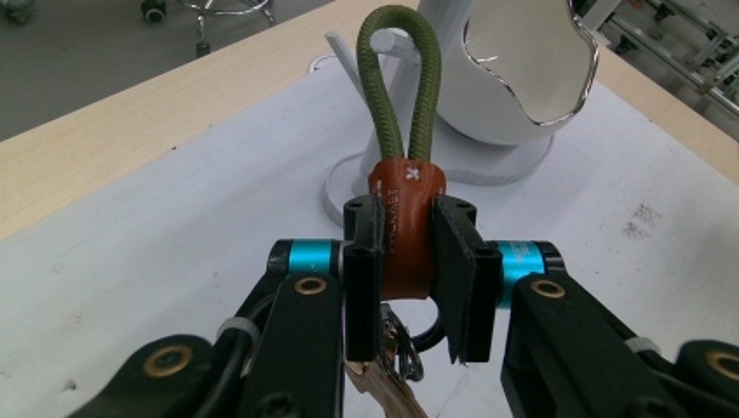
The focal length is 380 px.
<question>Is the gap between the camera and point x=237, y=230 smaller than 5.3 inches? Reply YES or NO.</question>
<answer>NO.</answer>
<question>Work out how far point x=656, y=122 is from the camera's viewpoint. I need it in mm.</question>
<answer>Roughly 440 millimeters.</answer>
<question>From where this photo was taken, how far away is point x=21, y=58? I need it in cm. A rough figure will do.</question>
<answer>Roughly 99 centimeters.</answer>
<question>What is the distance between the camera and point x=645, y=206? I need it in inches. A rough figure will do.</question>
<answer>Roughly 14 inches.</answer>
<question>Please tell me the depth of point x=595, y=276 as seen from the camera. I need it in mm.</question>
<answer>Roughly 294 millimeters.</answer>
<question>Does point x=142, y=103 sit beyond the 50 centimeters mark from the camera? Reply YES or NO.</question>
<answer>NO.</answer>
